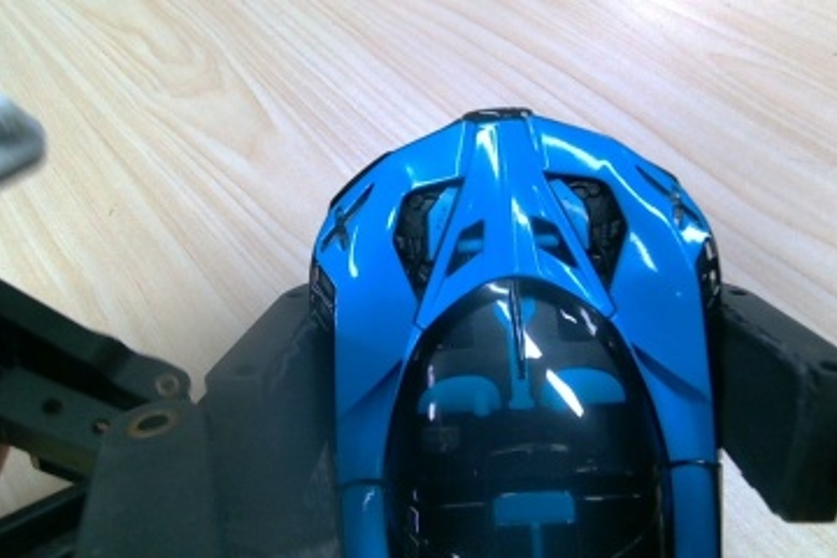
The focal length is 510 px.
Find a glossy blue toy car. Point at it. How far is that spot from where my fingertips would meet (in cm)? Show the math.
Where the fingertips would meet: pixel (504, 307), depth ≈ 11.2 cm
Glossy blue toy car: pixel (514, 266), depth ≈ 7.6 cm
Forward = object depth − fingertip depth = 7.6 − 11.2 = -3.6 cm
Right of the fingertips ≈ -0.1 cm
Down from the fingertips ≈ -0.8 cm
Distance = √(forward² + right² + down²) = √((-3.6)² + (-0.1)² + (-0.8)²) = 3.7 cm
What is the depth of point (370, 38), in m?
0.261
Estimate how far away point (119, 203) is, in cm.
24.2
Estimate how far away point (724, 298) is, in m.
0.088
